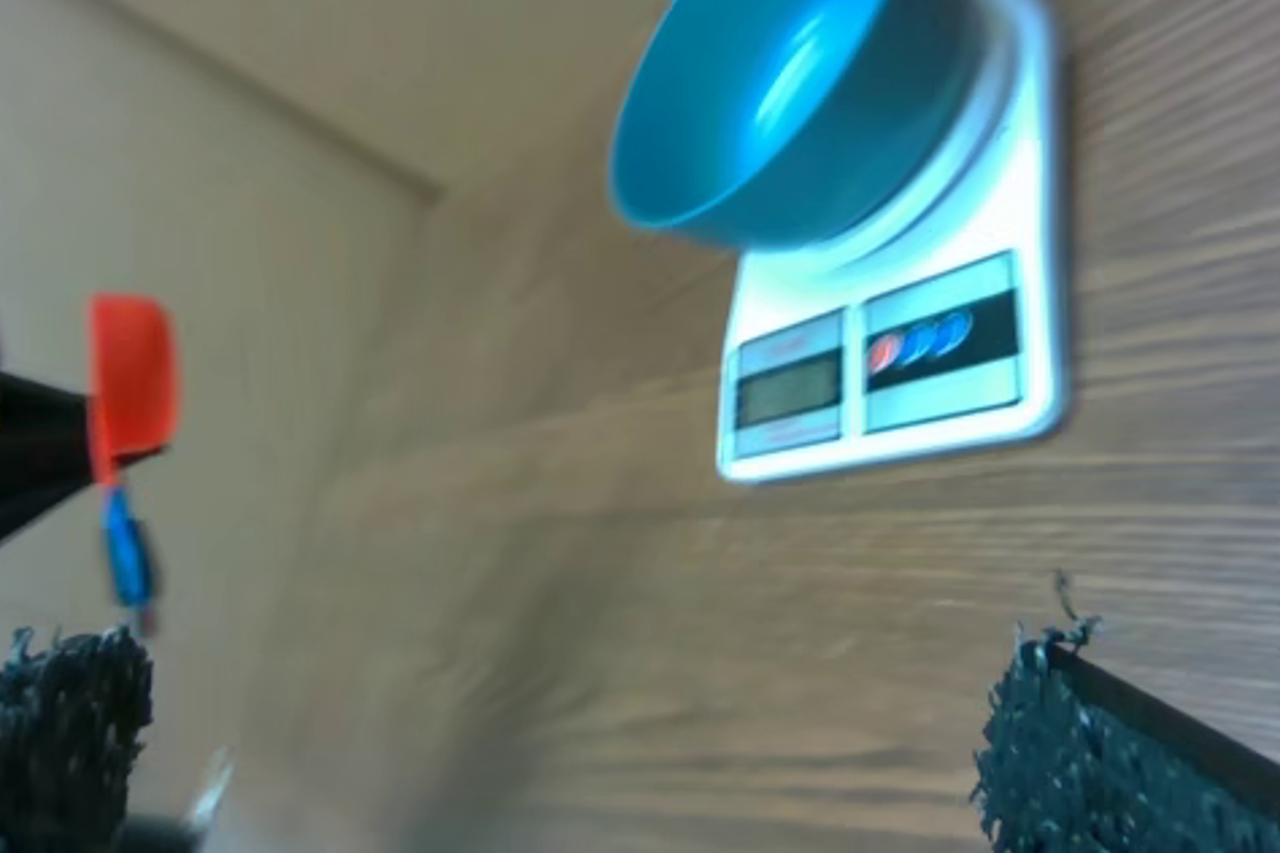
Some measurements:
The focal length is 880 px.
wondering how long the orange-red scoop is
It's 6.0 cm long.
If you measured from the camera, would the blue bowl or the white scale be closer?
The white scale is nearer the lens.
